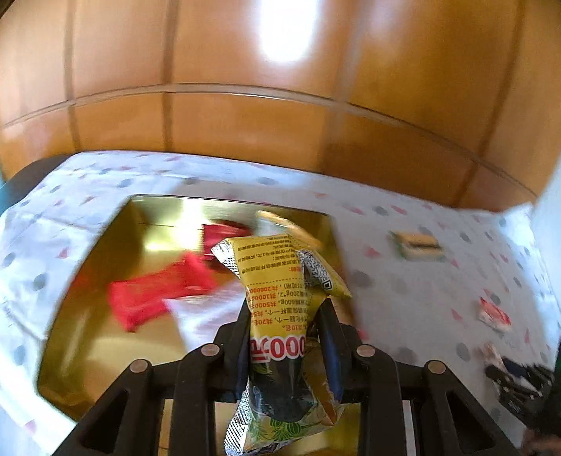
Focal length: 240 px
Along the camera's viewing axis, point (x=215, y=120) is 49.1 cm out.
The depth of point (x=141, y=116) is 48.6 cm.
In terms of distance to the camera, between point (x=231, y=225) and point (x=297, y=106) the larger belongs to point (x=297, y=106).
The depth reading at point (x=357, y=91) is 42.1 cm.
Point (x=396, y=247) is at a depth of 36.7 cm.
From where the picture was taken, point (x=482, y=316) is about 26.5 cm away.
